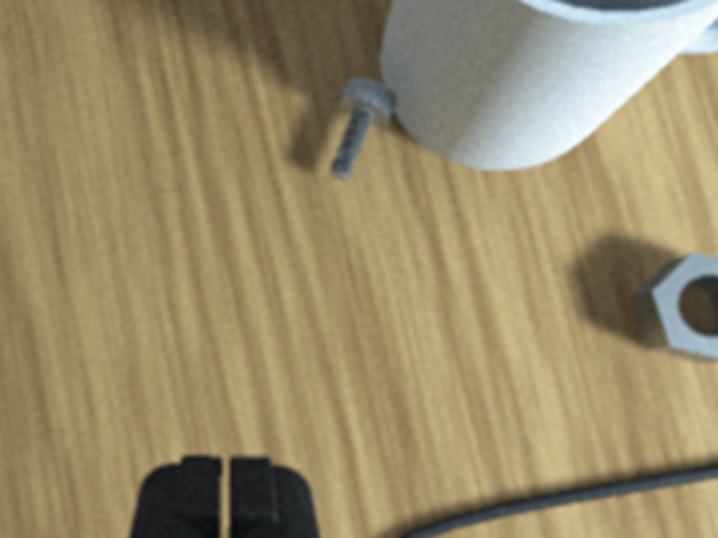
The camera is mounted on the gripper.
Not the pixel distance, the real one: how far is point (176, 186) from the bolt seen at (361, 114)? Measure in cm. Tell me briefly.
Straight-line distance, point (176, 186) to the bolt seen at (361, 114): 7.3 cm.
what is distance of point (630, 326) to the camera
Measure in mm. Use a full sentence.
From the lens, point (630, 326) is about 283 mm away.
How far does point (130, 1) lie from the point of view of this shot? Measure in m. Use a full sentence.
From the viewpoint of this photo, point (130, 1) is 0.289 m away.
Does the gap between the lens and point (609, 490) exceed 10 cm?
yes
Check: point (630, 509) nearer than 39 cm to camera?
yes
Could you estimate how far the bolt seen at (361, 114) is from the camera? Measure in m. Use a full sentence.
Seen from the camera, the bolt seen at (361, 114) lies at a depth of 0.275 m.
